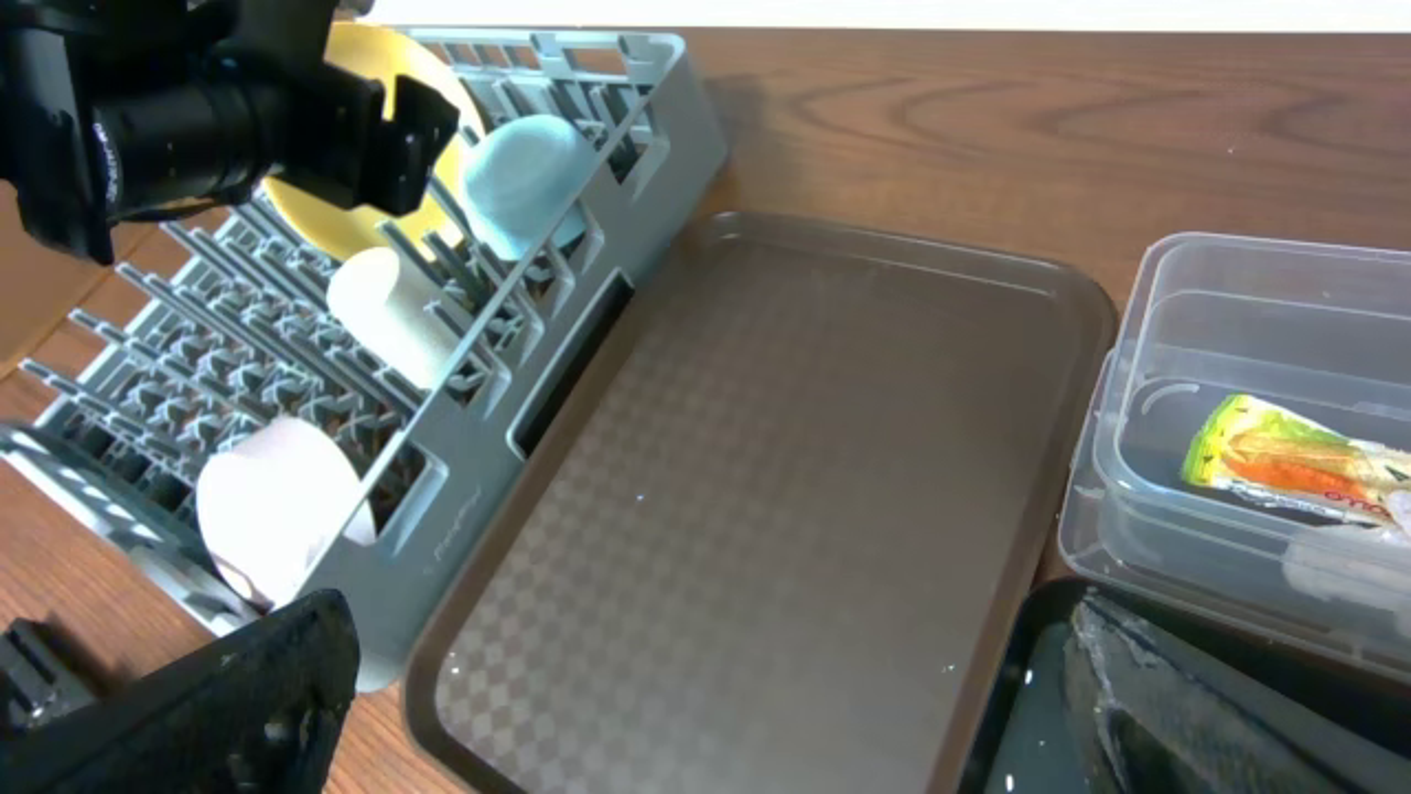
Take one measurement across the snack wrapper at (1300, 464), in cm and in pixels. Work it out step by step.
True span ≈ 3.9 cm
Opposite edges: (1287, 507), (1313, 425)
Apparent span = √((1313 − 1287)² + (507 − 425)²) = 86 px
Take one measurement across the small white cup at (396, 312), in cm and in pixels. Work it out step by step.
True span ≈ 6.1 cm
Opposite edges: (368, 349), (425, 276)
Apparent span = √((425 − 368)² + (349 − 276)²) = 93 px
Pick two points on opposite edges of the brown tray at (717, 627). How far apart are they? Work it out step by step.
True span ≈ 30.0 cm
Opposite edges: (540, 443), (1012, 616)
Apparent span = √((1012 − 540)² + (616 − 443)²) = 503 px
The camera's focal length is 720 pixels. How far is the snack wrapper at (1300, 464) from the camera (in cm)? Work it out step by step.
Depth = focal length × true span ÷ apparent span = 720 × 3.9 ÷ 86 = 32.7 cm
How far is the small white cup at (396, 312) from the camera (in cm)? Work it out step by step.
Depth = focal length × true span ÷ apparent span = 720 × 6.1 ÷ 93 = 47.2 cm
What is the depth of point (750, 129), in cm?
60.1
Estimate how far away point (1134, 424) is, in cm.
37.0
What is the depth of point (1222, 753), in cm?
6.7
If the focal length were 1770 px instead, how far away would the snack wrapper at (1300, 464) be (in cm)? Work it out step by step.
Depth = focal length × true span ÷ apparent span = 1770 × 3.9 ÷ 86 = 80.3 cm
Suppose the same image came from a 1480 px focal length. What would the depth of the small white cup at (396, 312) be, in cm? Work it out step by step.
Depth = focal length × true span ÷ apparent span = 1480 × 6.1 ÷ 93 = 97.1 cm
